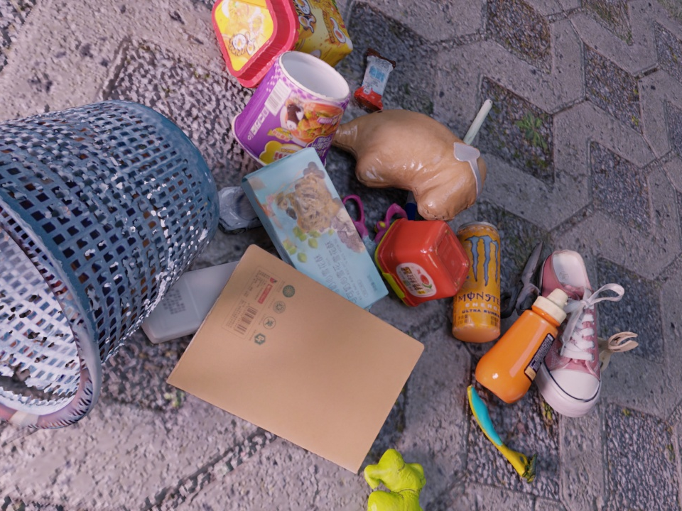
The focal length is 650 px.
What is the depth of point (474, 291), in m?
0.783
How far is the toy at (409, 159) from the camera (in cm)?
79.9
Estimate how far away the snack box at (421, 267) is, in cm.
74.7
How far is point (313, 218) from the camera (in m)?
0.639
